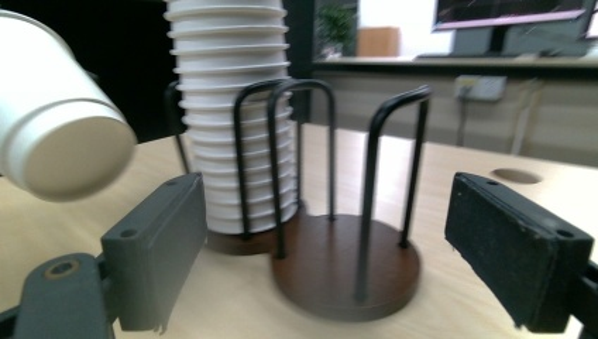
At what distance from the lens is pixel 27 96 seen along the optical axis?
156 mm

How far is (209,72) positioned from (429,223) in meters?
0.224

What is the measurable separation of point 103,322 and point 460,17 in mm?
1891

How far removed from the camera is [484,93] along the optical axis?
1.272 meters

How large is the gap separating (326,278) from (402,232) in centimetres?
6.7

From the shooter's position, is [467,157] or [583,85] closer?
[467,157]

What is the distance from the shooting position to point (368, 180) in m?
0.149

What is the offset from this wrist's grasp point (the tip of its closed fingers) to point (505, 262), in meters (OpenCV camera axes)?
(0.042, 0.016, -0.037)

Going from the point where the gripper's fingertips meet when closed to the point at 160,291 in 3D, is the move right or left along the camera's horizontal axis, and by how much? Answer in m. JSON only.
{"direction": "left", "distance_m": 0.040}

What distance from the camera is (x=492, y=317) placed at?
0.590 feet

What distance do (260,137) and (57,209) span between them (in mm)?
262

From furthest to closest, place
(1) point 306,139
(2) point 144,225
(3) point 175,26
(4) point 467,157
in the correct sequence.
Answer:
(1) point 306,139 → (4) point 467,157 → (3) point 175,26 → (2) point 144,225

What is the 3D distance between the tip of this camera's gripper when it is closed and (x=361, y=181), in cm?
27.1

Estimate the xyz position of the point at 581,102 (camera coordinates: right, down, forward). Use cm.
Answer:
(105.3, -24.8, 113.3)

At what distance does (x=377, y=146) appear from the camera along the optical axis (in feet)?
0.464

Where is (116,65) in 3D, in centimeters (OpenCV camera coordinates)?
(-66.0, -37.5, 110.4)

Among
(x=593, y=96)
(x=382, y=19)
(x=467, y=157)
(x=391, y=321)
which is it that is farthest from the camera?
(x=382, y=19)

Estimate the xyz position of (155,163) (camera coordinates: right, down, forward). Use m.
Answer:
(-0.211, -0.009, 0.452)

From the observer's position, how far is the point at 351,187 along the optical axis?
0.362m

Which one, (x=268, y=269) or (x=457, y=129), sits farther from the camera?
(x=457, y=129)

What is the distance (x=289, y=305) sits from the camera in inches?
7.57

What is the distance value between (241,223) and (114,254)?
0.176 m

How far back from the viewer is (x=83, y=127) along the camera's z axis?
16.5 centimetres

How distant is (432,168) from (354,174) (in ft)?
0.344

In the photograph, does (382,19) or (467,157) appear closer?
(467,157)

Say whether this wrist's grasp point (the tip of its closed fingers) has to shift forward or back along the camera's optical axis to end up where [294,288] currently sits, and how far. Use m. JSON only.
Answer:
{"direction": "forward", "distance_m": 0.078}

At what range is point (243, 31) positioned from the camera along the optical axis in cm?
19.8
